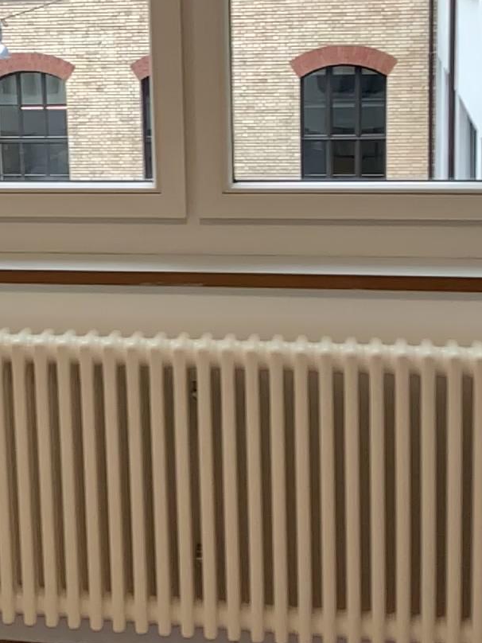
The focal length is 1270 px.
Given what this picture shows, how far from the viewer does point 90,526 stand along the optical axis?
8.45ft

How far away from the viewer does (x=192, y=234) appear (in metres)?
2.55

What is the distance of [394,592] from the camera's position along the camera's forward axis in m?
2.54

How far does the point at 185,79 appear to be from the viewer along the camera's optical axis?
2.46 metres

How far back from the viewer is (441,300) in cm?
250

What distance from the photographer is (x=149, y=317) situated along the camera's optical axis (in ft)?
8.32

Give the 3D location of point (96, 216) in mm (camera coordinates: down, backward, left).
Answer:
(-211, -2556, 292)

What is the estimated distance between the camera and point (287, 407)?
249cm

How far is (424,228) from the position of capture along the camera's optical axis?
98.9 inches

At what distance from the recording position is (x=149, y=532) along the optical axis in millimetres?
2567
